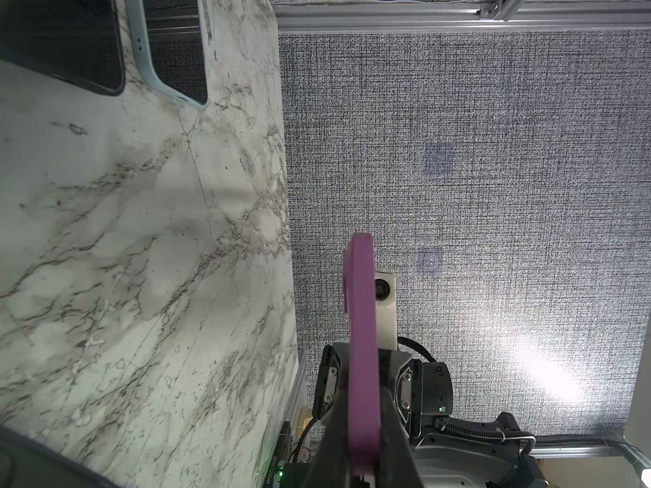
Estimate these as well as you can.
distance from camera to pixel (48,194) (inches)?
Pixel (48,194) sits about 5.8 inches away.

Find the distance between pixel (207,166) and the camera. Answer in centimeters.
It's about 28.9 centimeters away.

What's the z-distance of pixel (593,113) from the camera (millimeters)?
569 millimeters, roughly.

